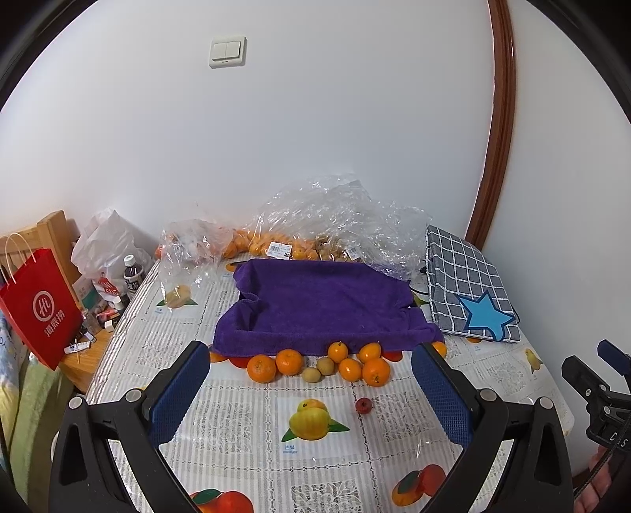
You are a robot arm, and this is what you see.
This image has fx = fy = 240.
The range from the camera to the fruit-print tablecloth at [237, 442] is 24 centimetres.
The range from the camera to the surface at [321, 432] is 26 centimetres.
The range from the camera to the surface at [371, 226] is 56 centimetres.
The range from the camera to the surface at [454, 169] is 60 centimetres.
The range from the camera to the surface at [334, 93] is 47 centimetres.
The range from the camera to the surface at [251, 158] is 55 centimetres.
